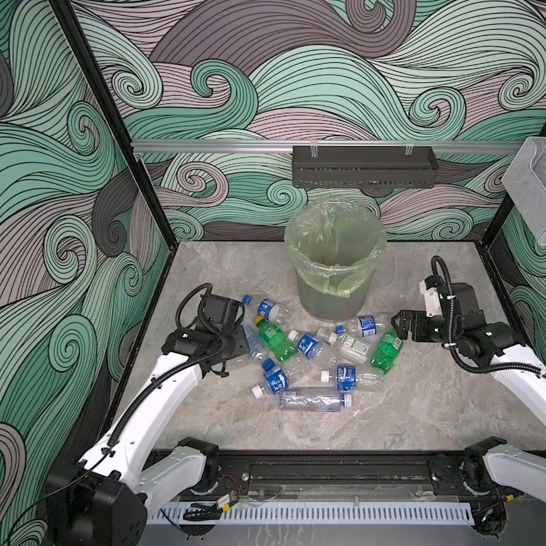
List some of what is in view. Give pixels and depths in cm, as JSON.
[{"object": "white slotted cable duct", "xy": [274, 512], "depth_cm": 71.1}, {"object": "black base rail", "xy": [256, 474], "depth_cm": 76.4}]
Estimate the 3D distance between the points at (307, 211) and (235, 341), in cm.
41.2
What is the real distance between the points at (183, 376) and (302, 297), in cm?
56.9
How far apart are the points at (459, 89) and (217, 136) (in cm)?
67.6
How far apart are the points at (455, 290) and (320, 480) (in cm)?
52.8
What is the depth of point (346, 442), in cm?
79.9
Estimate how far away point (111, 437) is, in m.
0.420
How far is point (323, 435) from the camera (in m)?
0.811
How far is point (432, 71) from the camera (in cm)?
83.6
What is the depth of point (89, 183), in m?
0.835
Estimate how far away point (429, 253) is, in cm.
121.2
